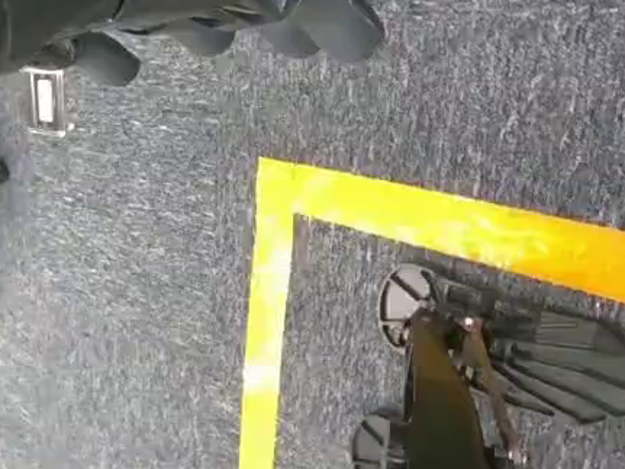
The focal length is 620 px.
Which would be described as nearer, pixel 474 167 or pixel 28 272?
pixel 474 167

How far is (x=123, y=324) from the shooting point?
0.81 m

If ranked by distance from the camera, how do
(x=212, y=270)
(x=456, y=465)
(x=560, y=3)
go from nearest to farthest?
(x=456, y=465) → (x=560, y=3) → (x=212, y=270)

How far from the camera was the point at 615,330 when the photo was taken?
545 mm

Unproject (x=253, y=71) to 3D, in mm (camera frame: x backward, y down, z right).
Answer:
(-654, -172, -65)

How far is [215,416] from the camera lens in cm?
76.9

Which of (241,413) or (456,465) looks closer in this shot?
(456,465)

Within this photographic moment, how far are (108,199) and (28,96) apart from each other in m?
0.20

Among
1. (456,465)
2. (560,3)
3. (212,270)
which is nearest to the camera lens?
(456,465)

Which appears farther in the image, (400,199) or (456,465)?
(400,199)

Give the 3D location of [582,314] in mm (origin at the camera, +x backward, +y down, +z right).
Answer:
(-553, 66, 219)

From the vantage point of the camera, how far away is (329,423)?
2.282 feet

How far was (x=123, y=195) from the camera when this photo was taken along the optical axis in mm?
766

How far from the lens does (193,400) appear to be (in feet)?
2.56

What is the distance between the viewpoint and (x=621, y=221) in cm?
53.1

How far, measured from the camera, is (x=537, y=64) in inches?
21.07

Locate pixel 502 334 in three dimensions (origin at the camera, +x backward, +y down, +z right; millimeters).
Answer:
(-582, 89, 164)

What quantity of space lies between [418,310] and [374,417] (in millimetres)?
135

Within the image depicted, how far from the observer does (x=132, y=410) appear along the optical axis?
0.83 metres

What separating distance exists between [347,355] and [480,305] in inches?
6.01

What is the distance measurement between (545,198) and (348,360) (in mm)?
254

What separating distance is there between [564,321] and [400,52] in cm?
27.2

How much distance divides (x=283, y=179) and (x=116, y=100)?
250 mm
